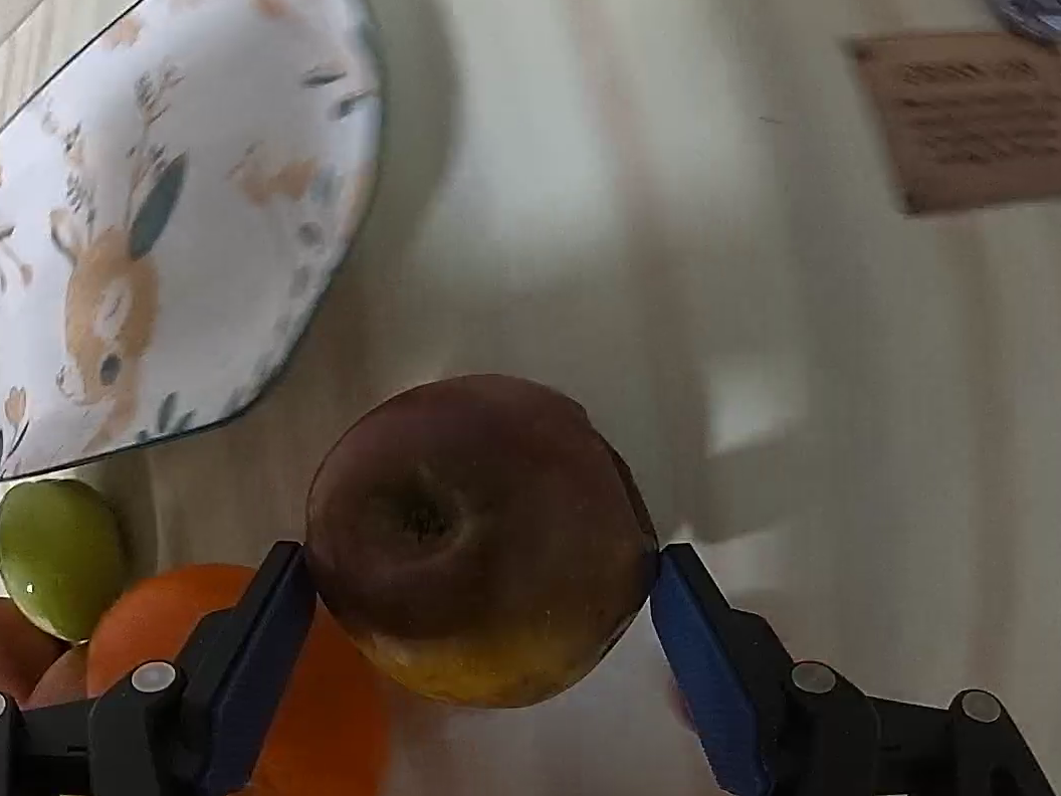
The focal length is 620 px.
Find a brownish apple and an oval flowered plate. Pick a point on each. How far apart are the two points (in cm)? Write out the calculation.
Brownish apple: at (482, 542), depth ≈ 9.1 cm
Oval flowered plate: at (147, 237), depth ≈ 18.2 cm
Offset in the image plane ≈ 13.4 cm
Depth offset = 18.2 − 9.1 = 9.1 cm
Total distance = √(offset in the image plane² + depth offset²) = √(13.4² + 9.1²) = 16.2 cm
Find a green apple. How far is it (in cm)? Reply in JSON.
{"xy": [58, 537], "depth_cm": 16.6}
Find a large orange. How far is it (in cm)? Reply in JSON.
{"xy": [321, 768], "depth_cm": 11.5}
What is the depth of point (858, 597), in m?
0.12
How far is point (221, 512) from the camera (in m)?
0.18
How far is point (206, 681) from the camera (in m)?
0.07
